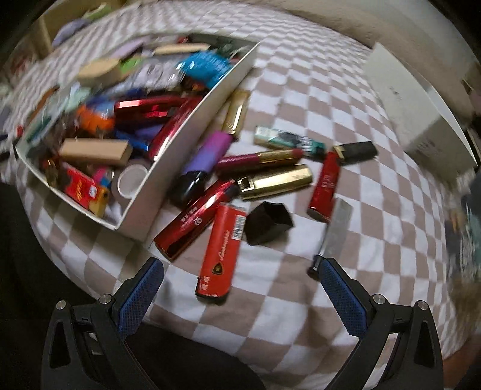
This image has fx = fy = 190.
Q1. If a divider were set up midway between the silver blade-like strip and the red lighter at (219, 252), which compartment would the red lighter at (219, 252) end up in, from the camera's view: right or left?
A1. Left.

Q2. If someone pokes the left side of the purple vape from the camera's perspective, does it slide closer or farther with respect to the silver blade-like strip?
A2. Closer.

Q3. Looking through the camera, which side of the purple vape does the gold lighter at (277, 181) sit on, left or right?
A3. Right.

